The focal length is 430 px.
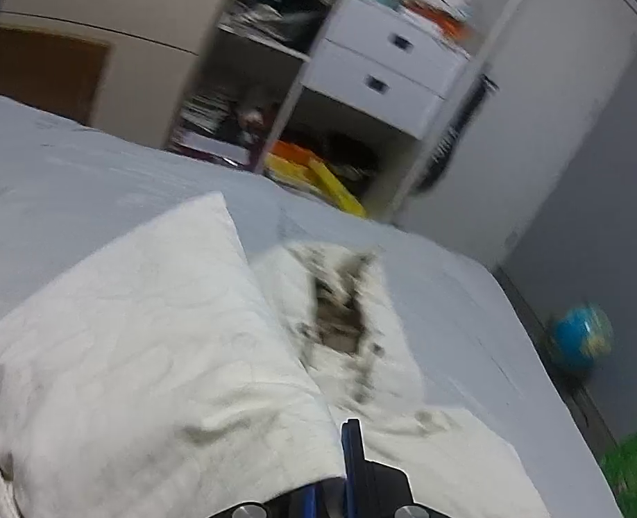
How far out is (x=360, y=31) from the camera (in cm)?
137.0

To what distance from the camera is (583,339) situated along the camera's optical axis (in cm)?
137.6

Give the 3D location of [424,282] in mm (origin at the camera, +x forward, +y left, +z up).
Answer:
(913, -231, -48)

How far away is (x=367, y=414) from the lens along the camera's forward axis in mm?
448

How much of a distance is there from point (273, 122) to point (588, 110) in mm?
1784

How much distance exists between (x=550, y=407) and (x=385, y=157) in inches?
54.67

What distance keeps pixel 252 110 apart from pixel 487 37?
0.99 metres

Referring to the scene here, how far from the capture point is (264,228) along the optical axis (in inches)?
32.21

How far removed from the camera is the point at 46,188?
627 mm

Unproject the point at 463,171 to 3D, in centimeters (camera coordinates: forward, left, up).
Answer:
(218.5, -77.4, 49.3)

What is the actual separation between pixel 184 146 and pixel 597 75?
7.255 feet

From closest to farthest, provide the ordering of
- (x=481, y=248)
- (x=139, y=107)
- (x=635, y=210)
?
(x=139, y=107) → (x=635, y=210) → (x=481, y=248)

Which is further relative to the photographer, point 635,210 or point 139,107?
point 635,210

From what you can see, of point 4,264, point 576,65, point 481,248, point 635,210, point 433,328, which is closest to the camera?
point 4,264

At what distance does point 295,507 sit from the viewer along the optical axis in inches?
3.01

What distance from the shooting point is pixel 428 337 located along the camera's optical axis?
0.73 meters

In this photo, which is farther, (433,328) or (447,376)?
(433,328)

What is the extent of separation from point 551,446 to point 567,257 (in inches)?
65.28

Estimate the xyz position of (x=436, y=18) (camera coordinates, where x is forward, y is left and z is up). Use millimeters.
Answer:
(1449, -447, 970)

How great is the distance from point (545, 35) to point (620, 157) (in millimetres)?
753

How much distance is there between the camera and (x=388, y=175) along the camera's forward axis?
1.77 meters

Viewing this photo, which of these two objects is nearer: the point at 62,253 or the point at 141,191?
the point at 62,253

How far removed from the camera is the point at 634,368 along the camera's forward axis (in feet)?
4.49
